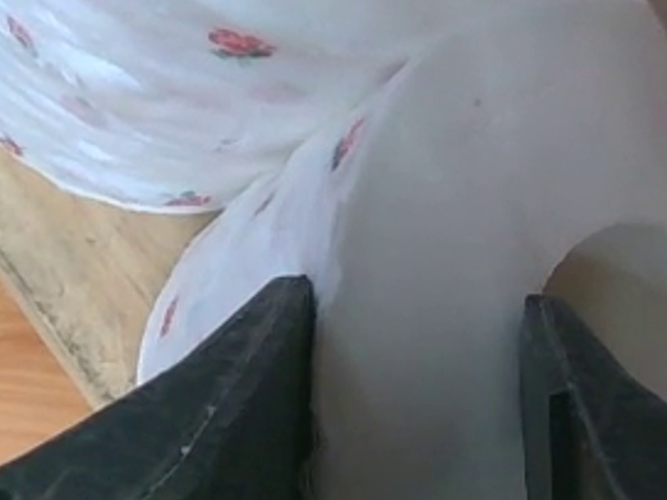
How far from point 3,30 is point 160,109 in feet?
0.10

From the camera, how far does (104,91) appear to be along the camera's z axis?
0.18 metres

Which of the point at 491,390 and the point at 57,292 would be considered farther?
the point at 57,292

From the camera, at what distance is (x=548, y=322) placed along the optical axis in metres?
0.12

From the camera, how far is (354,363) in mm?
134

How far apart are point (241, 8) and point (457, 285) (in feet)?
0.15

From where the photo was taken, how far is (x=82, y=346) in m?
0.24

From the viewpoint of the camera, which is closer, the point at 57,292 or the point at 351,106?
the point at 351,106

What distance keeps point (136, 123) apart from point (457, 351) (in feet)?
0.26

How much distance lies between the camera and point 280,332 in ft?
0.41

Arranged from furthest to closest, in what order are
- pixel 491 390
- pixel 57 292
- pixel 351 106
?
1. pixel 57 292
2. pixel 351 106
3. pixel 491 390

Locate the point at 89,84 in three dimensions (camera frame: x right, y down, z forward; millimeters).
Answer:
(-39, -27, 176)

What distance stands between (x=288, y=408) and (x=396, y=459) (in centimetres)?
1.7

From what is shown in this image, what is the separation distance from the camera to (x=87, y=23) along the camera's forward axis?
0.16 meters

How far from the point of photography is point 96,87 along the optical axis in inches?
6.94

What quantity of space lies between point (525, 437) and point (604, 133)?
0.145 feet

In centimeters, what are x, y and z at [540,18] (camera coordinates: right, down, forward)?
(3.0, -3.3, 14.7)

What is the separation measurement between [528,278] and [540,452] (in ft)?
0.09

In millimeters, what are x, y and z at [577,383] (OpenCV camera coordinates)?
(24, 13, 103)

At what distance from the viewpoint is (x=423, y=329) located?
0.14 m

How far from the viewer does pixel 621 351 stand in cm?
15.3

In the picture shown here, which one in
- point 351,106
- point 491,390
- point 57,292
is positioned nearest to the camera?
point 491,390
